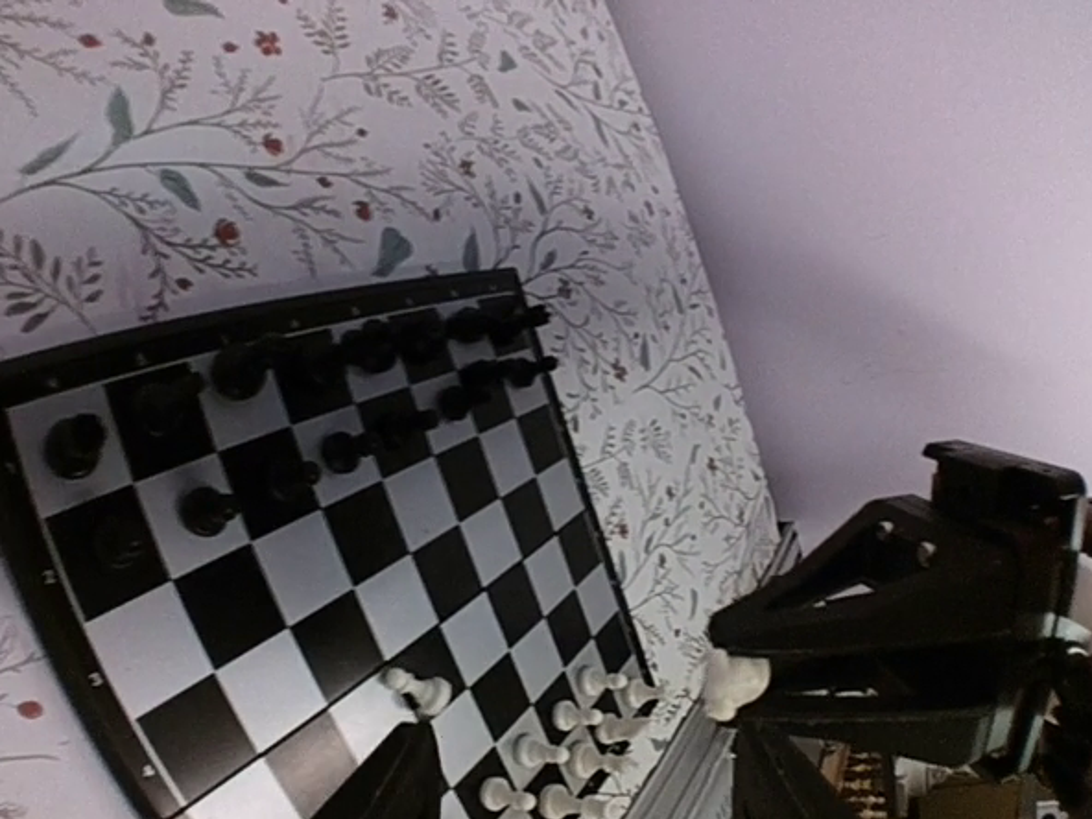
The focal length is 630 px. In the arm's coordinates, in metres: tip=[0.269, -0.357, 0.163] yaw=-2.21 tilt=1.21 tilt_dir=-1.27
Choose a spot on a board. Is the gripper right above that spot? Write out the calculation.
Board: pixel (218, 663)
Spot straight below the gripper: (217, 697)
Offset right in the picture ≈ -0.001 m
Offset up in the picture ≈ 0.011 m
Picture right, in the arm's axes = (cos(yaw), sin(yaw)) = (cos(-2.21), sin(-2.21)) = (-0.597, -0.803)
Picture up, in the arm's axes = (-sin(yaw), cos(yaw)) = (0.803, -0.597)
Move = offset right × picture right + offset up × picture up = -0.001 × (-0.597, -0.803) + 0.011 × (0.803, -0.597) = (0.009, -0.006) m
New position = tip + move = (0.269, -0.357) + (0.009, -0.006) = (0.278, -0.363) m
Length of the move = √(0.009² + (-0.006)²) = 0.011 m
Lined up (within 0.02 m)? 0.011 < 0.02, so yes
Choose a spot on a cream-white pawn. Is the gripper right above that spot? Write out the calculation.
Cream-white pawn: pixel (559, 803)
Spot straight below the gripper: (217, 697)
Offset right in the picture ≈ 0.166 m
Offset up in the picture ≈ -0.045 m
Picture right, in the arm's axes = (cos(yaw), sin(yaw)) = (cos(-2.21), sin(-2.21)) = (-0.597, -0.803)
Picture up, in the arm's axes = (-sin(yaw), cos(yaw)) = (0.803, -0.597)
Move = offset right × picture right + offset up × picture up = 0.166 × (-0.597, -0.803) + (-0.045) × (0.803, -0.597) = (-0.135, -0.106) m
New position = tip + move = (0.269, -0.357) + (-0.135, -0.106) = (0.134, -0.463) m
Length of the move = √((-0.135)² + (-0.106)²) = 0.172 m
Lined up (within 0.02 m)? 0.172 ≥ 0.02, so no
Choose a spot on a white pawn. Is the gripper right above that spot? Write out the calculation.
White pawn: pixel (432, 692)
Spot straight below the gripper: (217, 697)
Offset right in the picture ≈ 0.091 m
Offset up in the picture ≈ 0.009 m
Picture right, in the arm's axes = (cos(yaw), sin(yaw)) = (cos(-2.21), sin(-2.21)) = (-0.597, -0.803)
Picture up, in the arm's axes = (-sin(yaw), cos(yaw)) = (0.803, -0.597)
Move = offset right × picture right + offset up × picture up = 0.091 × (-0.597, -0.803) + 0.009 × (0.803, -0.597) = (-0.047, -0.078) m
New position = tip + move = (0.269, -0.357) + (-0.047, -0.078) = (0.222, -0.435) m
Length of the move = √((-0.047)² + (-0.078)²) = 0.091 m
Lined up (within 0.02 m)? 0.091 ≥ 0.02, so no
